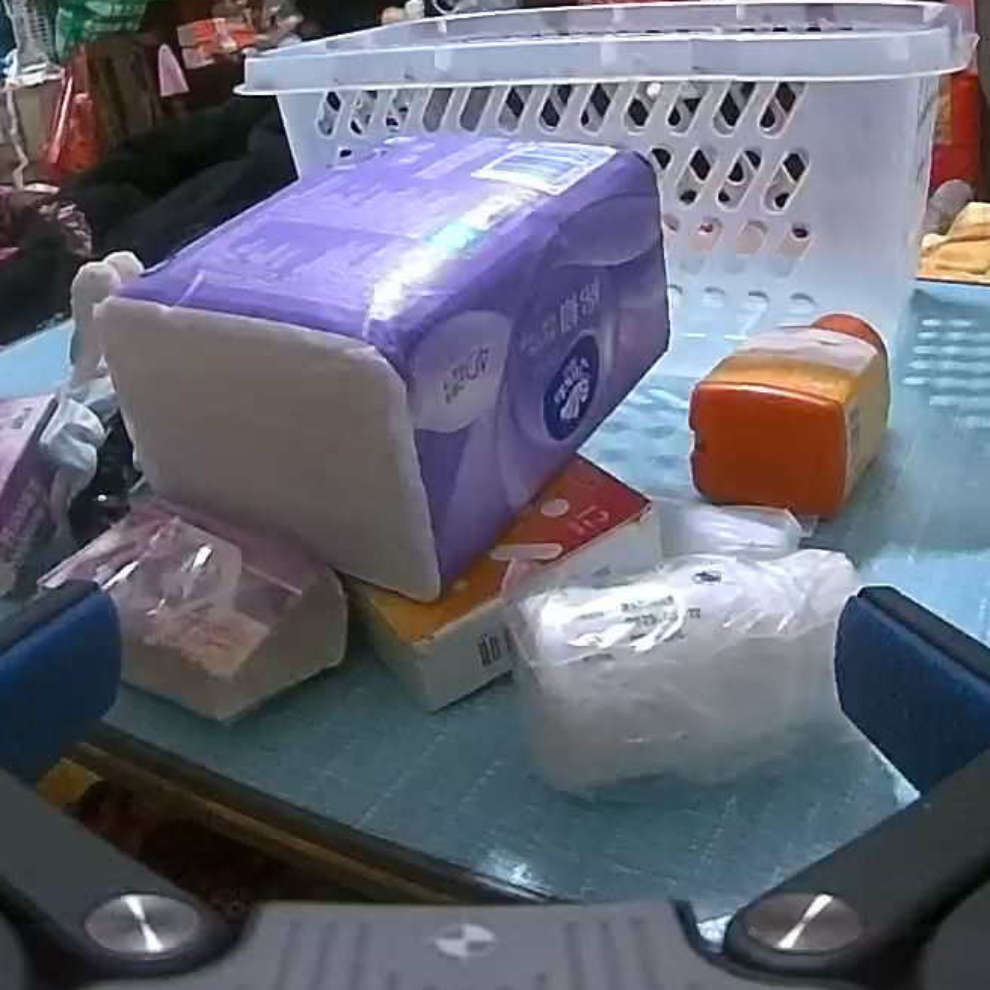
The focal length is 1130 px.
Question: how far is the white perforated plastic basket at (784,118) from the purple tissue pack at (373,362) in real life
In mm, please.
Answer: About 192 mm

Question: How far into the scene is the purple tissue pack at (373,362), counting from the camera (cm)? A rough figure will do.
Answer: About 22 cm

